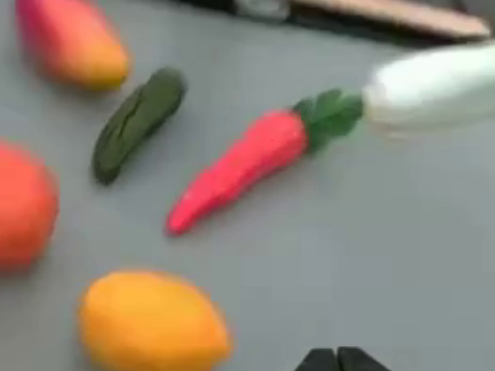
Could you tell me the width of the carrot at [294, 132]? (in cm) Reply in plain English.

The width of the carrot at [294, 132] is 3.6 cm.

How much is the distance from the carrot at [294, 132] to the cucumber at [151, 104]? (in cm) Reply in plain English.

In the real scene, the carrot at [294, 132] and the cucumber at [151, 104] are separated by 10.9 cm, point to point.

